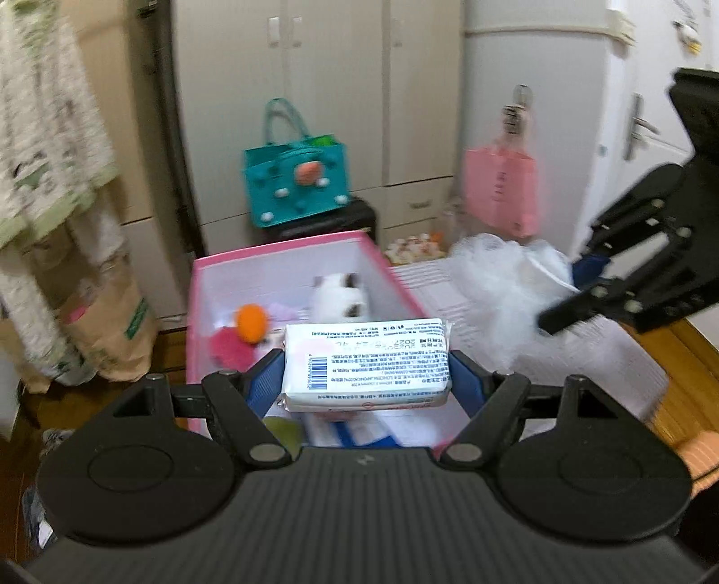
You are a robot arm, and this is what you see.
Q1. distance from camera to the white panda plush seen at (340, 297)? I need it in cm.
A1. 38.1 cm from the camera.

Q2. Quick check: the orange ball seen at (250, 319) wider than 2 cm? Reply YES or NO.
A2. YES

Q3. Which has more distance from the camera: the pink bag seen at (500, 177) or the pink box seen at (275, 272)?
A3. Looks like the pink bag.

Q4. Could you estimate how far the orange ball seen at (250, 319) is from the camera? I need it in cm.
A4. About 34.7 cm.

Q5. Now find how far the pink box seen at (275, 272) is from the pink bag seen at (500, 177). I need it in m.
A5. About 0.926 m apart.

